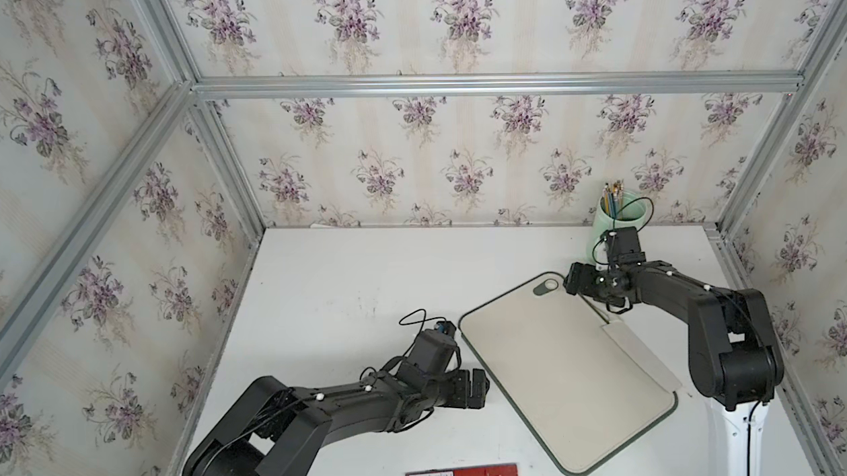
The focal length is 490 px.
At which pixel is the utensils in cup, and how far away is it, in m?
(613, 194), 1.049 m
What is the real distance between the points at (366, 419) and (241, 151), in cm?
79.9
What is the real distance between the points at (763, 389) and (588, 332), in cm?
43.8
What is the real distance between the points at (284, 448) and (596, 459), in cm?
57.2
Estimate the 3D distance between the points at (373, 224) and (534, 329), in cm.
50.6
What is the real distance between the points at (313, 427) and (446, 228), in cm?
83.9
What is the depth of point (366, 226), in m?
1.255
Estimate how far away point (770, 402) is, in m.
0.610
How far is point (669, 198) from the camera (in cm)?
122.8
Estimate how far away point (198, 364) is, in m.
1.006
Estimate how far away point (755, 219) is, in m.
1.176
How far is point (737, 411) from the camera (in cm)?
60.6
